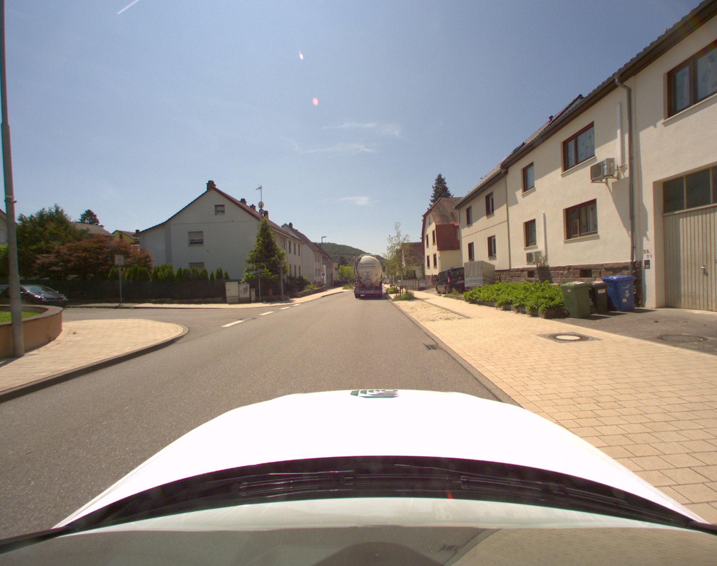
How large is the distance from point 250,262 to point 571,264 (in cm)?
2177

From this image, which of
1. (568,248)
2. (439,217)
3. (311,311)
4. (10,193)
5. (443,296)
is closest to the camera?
(10,193)

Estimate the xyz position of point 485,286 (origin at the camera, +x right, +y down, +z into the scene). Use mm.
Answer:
(6882, 198, 15446)

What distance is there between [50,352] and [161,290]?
49.9 feet

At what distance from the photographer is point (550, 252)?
516 inches

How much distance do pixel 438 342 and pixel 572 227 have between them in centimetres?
967

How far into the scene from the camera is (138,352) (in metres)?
6.42

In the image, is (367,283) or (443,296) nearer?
(443,296)

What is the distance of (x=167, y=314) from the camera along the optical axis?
14.5 m

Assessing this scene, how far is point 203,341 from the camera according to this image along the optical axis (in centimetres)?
787

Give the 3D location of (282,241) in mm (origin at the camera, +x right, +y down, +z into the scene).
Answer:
(-9002, -4862, 35225)

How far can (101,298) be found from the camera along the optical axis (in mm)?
20432

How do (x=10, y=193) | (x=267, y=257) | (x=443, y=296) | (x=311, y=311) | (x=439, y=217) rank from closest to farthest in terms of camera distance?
1. (x=10, y=193)
2. (x=311, y=311)
3. (x=443, y=296)
4. (x=267, y=257)
5. (x=439, y=217)

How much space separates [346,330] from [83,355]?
5867 millimetres

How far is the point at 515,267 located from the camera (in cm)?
1621

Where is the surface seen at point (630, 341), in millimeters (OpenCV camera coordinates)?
(5393, 1137, 5562)

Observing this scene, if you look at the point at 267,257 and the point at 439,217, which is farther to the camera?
the point at 439,217

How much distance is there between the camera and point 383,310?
14.9 metres

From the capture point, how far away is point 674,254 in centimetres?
797

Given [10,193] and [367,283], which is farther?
[367,283]

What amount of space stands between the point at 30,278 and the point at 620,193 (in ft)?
118

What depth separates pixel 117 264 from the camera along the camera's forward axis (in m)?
19.6

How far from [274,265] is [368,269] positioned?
7.61 meters
